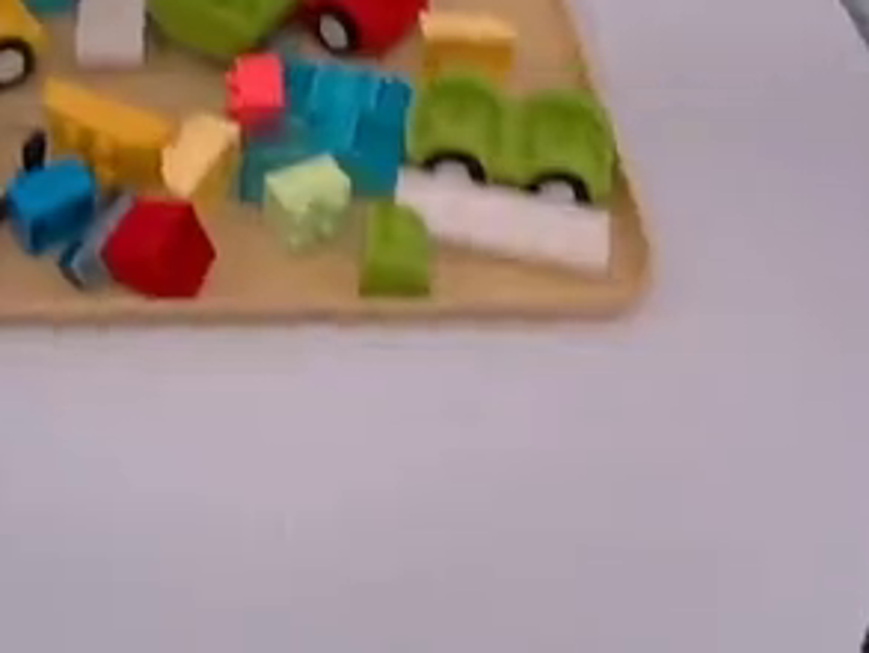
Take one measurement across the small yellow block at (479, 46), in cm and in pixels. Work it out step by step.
True size ≈ 4.7 cm
Endpoints: (421, 42), (515, 50)
Apparent size = √((515 - 421)² + (50 - 42)²) = 94 px
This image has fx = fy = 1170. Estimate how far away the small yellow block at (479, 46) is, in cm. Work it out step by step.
Depth = focal length · true size / apparent size = 1170 · 4.7 / 94 = 58.5 cm
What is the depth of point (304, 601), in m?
0.402
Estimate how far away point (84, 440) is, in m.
0.436
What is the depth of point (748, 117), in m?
0.600
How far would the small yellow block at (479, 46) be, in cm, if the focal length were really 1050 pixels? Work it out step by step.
Depth = focal length · true size / apparent size = 1050 · 4.7 / 94 = 52.5 cm
